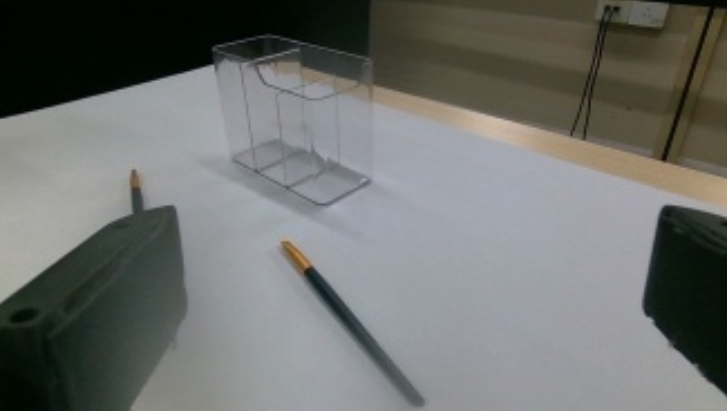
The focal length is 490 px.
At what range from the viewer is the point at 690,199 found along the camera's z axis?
0.367 m

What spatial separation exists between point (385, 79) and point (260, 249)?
5.234 feet

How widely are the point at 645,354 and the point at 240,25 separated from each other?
1.144m

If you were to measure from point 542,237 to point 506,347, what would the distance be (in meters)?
0.106

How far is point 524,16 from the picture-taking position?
4.648 ft

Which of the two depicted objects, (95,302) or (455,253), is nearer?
(95,302)

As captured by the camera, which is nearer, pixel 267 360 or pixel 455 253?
pixel 267 360

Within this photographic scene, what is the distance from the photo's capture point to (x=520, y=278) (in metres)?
0.294

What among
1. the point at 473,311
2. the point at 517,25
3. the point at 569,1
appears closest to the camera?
the point at 473,311

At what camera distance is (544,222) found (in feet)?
1.129

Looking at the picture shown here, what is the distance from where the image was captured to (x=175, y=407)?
0.224 meters

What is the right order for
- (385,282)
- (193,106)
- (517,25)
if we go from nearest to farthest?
(385,282)
(193,106)
(517,25)

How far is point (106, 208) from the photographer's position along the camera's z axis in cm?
37.0

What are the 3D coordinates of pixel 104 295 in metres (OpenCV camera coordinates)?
(-0.035, 0.012, 0.066)

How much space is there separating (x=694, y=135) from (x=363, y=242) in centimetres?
137.8

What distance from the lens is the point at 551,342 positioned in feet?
0.822

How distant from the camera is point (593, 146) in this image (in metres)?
0.490

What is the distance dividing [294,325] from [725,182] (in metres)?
0.402

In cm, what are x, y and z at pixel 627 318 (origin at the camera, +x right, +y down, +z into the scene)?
(14.3, 6.1, 26.3)

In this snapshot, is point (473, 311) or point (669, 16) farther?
point (669, 16)

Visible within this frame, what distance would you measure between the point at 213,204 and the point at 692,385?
318 millimetres

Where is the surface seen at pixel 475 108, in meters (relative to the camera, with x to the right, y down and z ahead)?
(0.381, -0.333, 1.645)

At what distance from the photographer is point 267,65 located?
1.243 feet
